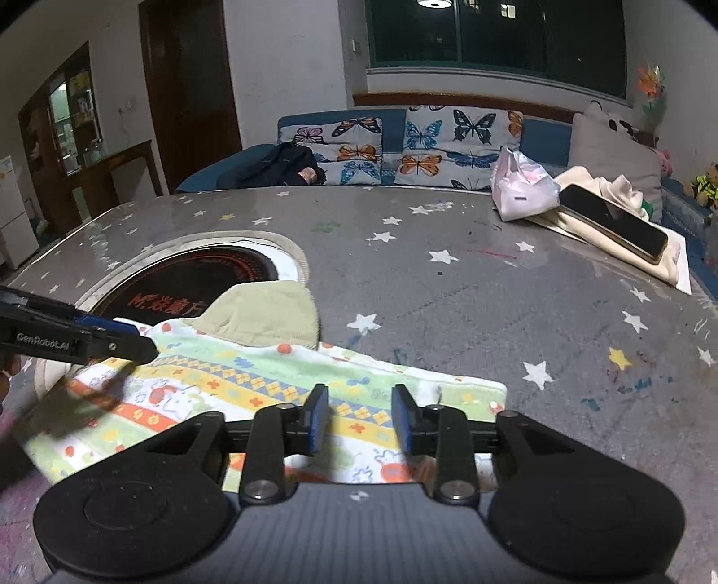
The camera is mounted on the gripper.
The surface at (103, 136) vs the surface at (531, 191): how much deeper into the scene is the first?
around 6.0 feet

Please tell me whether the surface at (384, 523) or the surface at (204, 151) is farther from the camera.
the surface at (204, 151)

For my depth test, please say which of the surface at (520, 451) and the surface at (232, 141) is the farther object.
the surface at (232, 141)

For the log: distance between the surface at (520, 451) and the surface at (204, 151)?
around 9.4 feet

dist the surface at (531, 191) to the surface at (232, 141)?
around 7.7 feet

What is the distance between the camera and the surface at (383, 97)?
around 6.0 feet

